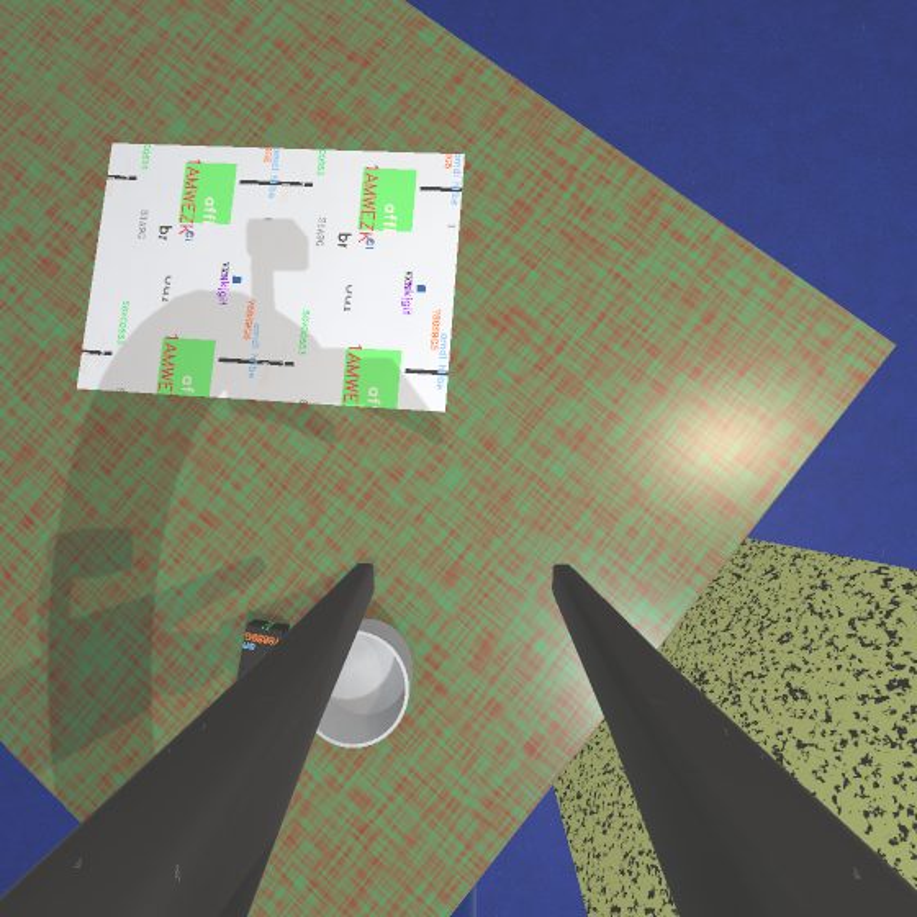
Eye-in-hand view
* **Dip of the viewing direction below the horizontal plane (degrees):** 85°
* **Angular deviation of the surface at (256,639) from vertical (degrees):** 90°
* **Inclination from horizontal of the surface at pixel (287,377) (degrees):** 0°
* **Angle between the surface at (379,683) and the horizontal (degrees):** 0°
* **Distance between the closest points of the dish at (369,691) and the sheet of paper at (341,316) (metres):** 0.157 m
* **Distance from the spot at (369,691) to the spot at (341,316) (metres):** 0.282 m
